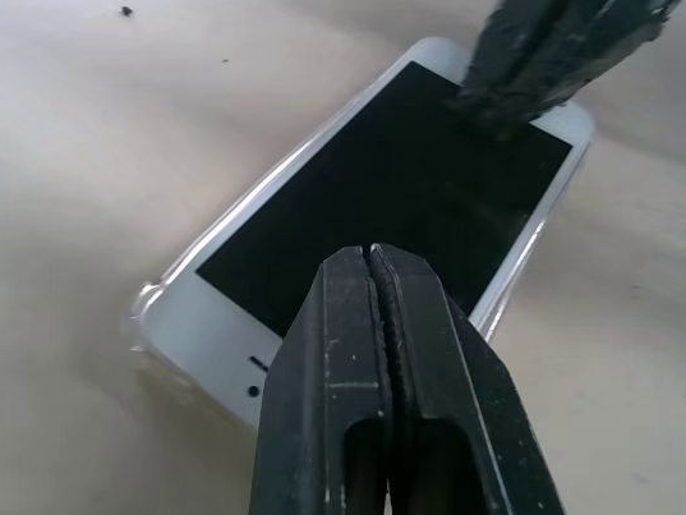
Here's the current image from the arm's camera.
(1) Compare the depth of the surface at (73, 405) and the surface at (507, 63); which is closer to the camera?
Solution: surface at (73, 405)
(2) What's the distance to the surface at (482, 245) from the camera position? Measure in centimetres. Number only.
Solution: 12.0
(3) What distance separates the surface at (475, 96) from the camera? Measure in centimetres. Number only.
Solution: 13.2
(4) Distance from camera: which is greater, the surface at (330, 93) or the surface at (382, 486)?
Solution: surface at (330, 93)
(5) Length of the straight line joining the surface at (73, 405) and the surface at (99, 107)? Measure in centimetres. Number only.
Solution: 7.5
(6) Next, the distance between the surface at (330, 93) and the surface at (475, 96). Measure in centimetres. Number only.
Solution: 3.9
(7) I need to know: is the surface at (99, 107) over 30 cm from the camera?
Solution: No.
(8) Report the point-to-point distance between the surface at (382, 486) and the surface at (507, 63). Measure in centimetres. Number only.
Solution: 10.0
